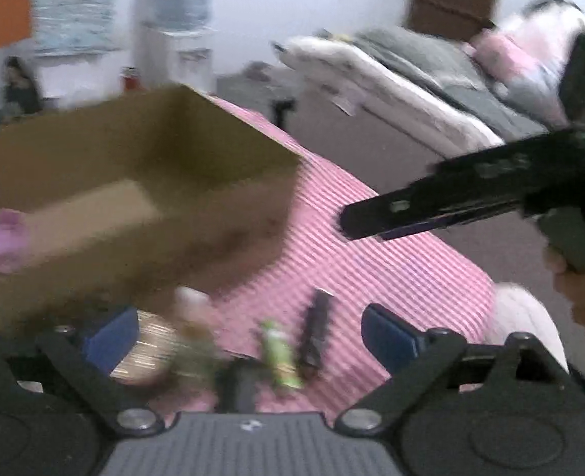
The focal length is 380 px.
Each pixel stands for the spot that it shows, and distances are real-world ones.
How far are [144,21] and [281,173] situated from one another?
1.764 metres

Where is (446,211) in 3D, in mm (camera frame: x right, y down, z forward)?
(73, -12, 169)

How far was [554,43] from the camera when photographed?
0.968m

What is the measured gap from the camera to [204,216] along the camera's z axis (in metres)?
0.249

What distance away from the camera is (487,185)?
0.150 metres

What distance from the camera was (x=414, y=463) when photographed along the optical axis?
5.1 cm

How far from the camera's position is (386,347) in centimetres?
11.8

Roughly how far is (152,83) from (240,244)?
1791 mm

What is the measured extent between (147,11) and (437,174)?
6.187ft

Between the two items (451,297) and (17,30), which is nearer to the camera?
(451,297)

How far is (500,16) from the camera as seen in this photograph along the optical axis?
7.055ft

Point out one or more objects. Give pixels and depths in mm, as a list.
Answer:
- green tube (280, 353): 282 mm
- pink striped cloth (400, 259): 405 mm

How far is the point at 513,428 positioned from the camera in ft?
0.181

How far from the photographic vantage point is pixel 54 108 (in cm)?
147.6

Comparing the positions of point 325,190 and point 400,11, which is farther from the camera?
point 400,11

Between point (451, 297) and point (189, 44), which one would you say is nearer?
point (451, 297)

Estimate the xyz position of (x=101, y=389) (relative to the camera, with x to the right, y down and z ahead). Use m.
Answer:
(-0.038, 0.031, 0.065)

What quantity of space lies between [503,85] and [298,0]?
60.87 inches
